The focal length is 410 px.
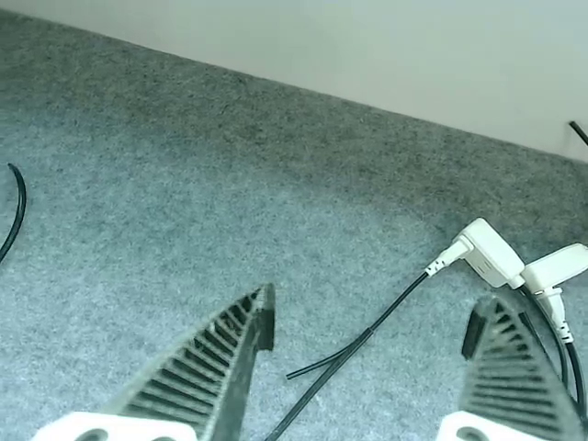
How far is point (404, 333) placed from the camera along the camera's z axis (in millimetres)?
311

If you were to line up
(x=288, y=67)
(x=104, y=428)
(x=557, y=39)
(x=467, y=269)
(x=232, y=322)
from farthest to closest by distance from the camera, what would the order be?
(x=288, y=67)
(x=467, y=269)
(x=557, y=39)
(x=232, y=322)
(x=104, y=428)

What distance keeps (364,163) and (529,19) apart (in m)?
0.16

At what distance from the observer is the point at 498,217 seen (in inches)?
13.75

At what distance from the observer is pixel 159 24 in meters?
0.39

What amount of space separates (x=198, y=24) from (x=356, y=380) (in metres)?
0.33

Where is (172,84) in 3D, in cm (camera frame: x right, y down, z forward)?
(-12.9, -13.2, 40.4)

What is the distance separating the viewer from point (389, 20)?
312 mm

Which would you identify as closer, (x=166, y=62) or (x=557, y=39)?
(x=557, y=39)

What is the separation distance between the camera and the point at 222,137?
0.38 m

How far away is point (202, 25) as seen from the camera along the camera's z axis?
14.78 inches

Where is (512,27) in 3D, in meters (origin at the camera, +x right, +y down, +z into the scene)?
(0.143, -0.134, 0.288)

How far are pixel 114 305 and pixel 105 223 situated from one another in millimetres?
71

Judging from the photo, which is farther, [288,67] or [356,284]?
[288,67]

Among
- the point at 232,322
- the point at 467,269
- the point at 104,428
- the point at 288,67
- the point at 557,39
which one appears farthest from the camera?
the point at 288,67

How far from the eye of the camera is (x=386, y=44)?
0.33 m

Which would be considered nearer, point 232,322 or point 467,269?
point 232,322

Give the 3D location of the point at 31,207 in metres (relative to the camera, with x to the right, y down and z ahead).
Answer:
(-0.231, -0.012, 0.352)

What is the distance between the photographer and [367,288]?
0.33 meters

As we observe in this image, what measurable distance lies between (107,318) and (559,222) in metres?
0.37

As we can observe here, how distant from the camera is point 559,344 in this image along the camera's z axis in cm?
30.2

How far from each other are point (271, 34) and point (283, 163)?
0.11 metres

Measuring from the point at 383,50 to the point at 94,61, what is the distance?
0.29 m
